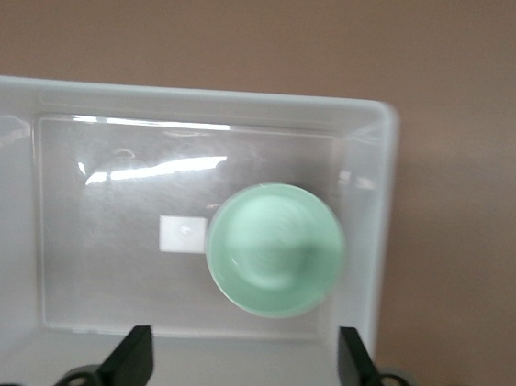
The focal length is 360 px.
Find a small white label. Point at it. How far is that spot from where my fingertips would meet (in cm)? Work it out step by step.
Where the fingertips would meet: pixel (244, 351), depth ≈ 16.4 cm
Small white label: pixel (183, 235), depth ≈ 35.6 cm
Ahead = object depth - fingertip depth = 35.6 - 16.4 = 19.2 cm
Right of the fingertips ≈ -7.4 cm
Down from the fingertips ≈ -4.5 cm
Straight-line distance = √(ahead² + right² + down²) = √(19.2² + (-7.4)² + (-4.5)²) = 21.1 cm
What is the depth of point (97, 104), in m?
0.292
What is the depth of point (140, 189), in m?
0.348
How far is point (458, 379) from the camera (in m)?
0.389
